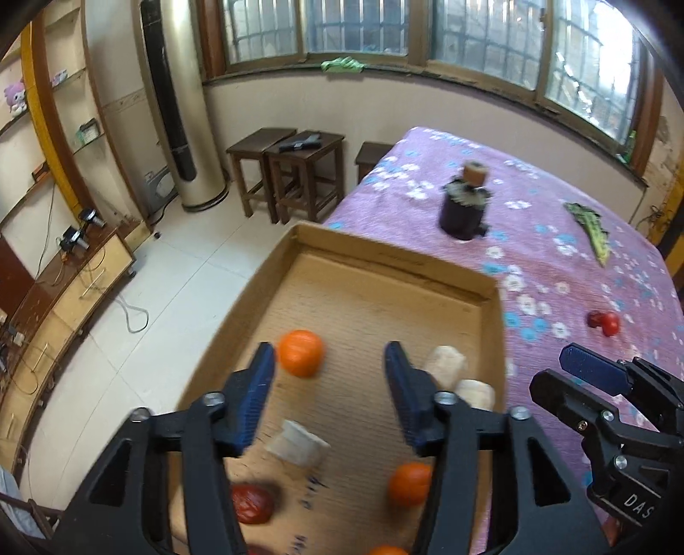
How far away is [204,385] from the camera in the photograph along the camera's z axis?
0.513 feet

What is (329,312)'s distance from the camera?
22.2cm

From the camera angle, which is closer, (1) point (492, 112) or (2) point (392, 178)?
(2) point (392, 178)

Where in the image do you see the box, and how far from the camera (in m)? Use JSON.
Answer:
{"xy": [385, 252], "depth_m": 0.231}

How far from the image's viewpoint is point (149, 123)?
127.7 centimetres

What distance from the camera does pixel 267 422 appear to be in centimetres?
16.3

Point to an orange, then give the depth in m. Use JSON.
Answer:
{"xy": [300, 352], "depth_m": 0.173}

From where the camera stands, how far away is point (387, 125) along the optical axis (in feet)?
3.704

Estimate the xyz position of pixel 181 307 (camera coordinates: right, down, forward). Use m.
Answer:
(-0.728, 0.135, 1.159)

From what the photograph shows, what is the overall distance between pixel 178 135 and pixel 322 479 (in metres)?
1.744

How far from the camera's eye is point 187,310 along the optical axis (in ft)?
3.763

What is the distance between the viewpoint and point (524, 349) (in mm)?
200

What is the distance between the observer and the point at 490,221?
32.1 centimetres

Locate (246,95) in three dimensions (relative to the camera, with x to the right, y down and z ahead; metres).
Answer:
(-0.509, -1.144, 1.285)

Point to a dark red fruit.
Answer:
(252,504)

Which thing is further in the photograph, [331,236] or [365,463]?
[331,236]

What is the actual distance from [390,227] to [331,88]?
1217 mm

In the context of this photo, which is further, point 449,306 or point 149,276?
point 149,276

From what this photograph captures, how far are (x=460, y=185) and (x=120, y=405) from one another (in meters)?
1.403

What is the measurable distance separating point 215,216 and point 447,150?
152.8 centimetres
